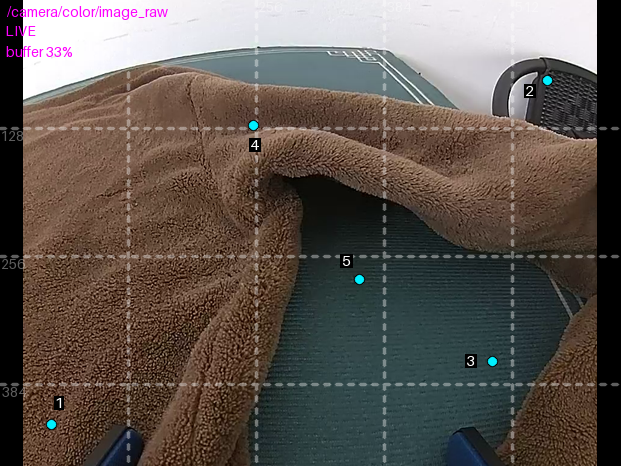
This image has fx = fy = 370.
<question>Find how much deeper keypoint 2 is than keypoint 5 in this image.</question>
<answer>roughly 37.9 cm</answer>
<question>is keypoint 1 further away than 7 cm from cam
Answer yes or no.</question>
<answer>yes</answer>
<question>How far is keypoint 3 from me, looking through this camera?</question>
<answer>roughly 12.4 cm</answer>
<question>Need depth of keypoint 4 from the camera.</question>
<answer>roughly 20.6 cm</answer>
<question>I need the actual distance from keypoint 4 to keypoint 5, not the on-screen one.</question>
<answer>roughly 10.9 cm</answer>
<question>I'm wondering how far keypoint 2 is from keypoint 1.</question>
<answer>roughly 75.8 cm</answer>
